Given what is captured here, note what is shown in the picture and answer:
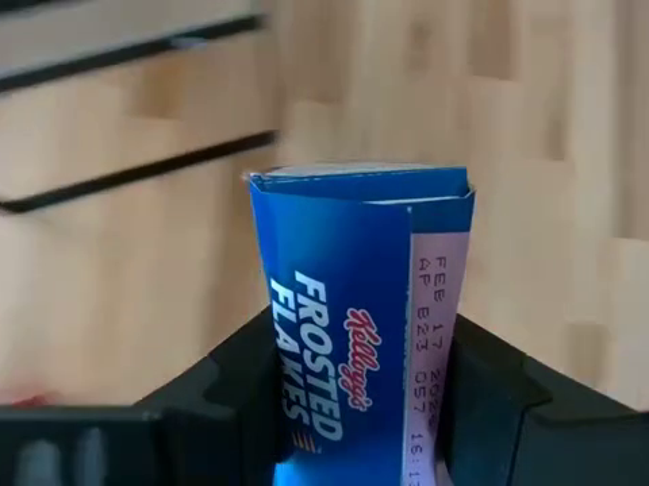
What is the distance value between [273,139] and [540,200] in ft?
0.695

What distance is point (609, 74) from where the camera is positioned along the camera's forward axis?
365 millimetres

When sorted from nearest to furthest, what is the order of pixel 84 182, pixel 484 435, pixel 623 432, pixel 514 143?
pixel 623 432 < pixel 484 435 < pixel 84 182 < pixel 514 143

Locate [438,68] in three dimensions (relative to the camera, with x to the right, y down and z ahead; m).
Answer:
(0.092, -0.141, 0.355)

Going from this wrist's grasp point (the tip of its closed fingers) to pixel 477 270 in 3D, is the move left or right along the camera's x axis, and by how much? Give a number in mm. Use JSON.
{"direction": "right", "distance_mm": 106}

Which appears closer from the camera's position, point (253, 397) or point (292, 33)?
point (253, 397)

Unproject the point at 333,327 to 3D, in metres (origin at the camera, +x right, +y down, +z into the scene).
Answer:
(0.001, 0.015, 0.076)

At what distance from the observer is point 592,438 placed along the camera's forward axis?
0.155 ft

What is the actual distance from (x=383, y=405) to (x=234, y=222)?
0.260 metres

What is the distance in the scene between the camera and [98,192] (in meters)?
0.318

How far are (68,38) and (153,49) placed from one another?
0.218 ft

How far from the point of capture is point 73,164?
0.320 meters

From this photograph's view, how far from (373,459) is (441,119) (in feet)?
1.023

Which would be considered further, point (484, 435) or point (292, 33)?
point (292, 33)

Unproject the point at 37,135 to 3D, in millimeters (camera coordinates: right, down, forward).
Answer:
(-215, -80, 322)

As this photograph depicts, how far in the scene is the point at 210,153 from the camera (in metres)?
0.330

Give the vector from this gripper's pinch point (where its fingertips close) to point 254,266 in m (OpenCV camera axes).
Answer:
(-0.059, -0.003, 0.209)

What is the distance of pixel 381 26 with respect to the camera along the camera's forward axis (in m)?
0.358

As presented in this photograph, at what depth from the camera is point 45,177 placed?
31.7 centimetres

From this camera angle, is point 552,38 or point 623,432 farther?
point 552,38

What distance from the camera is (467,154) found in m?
0.344

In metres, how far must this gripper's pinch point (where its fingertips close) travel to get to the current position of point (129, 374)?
0.249

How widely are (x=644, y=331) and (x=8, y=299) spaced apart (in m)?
0.466

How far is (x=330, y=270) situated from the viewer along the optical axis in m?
0.073

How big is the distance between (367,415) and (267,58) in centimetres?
32.5

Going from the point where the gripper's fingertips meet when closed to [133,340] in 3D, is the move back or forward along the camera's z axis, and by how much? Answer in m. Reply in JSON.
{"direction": "forward", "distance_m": 0.194}

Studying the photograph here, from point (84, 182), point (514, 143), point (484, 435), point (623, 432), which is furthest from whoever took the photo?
point (514, 143)
